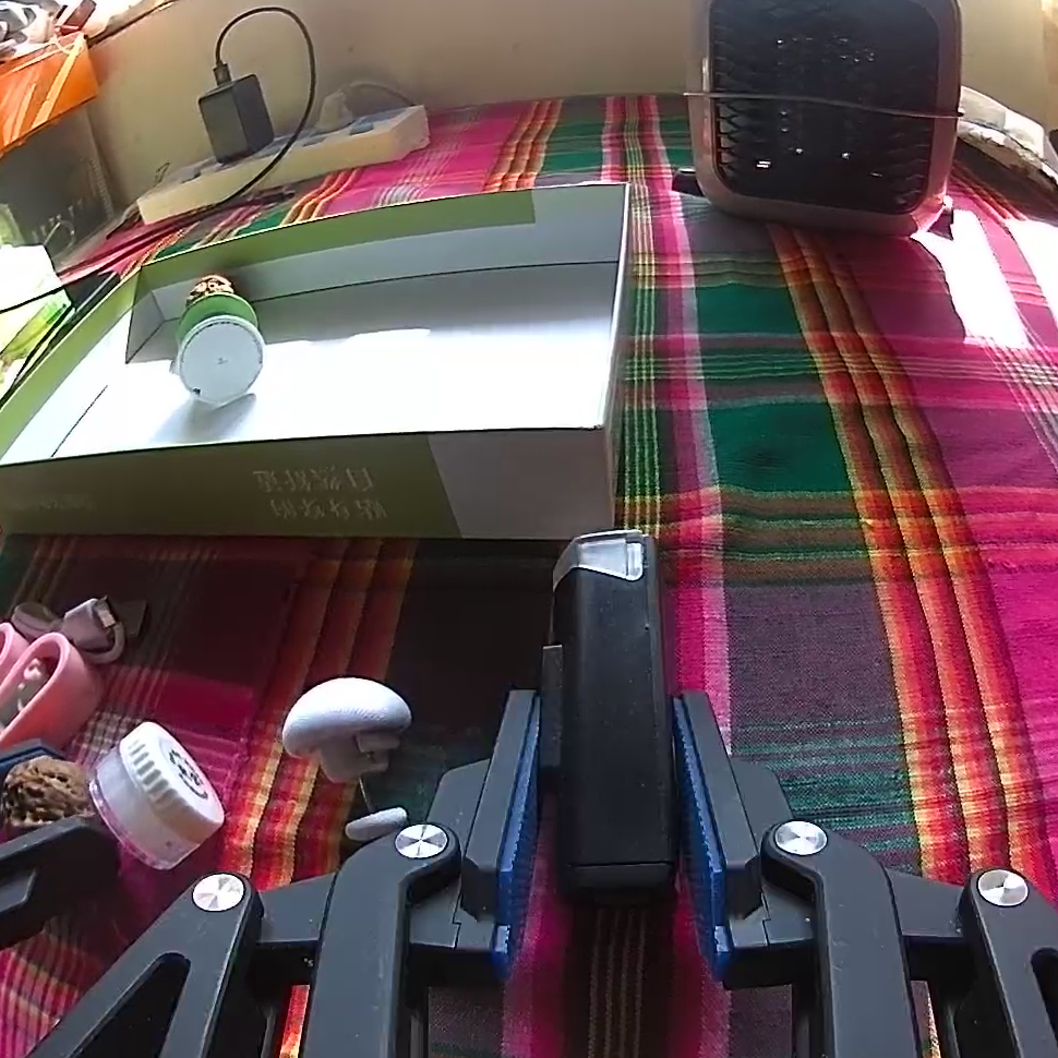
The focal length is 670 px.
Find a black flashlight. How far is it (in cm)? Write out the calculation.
Location: (612, 718)
Edge pixels: (560, 715), (669, 712)
Span in the image = √((669 - 560)² + (715 - 712)²) = 109 px
Real span ≈ 1.8 cm
Distance = focal length × real span / span in the image = 670 × 1.8 / 109 = 11.1 cm
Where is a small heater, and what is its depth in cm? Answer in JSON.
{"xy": [825, 96], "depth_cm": 21.6}
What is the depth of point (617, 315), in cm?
16.5
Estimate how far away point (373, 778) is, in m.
0.128
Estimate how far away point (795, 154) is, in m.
0.240
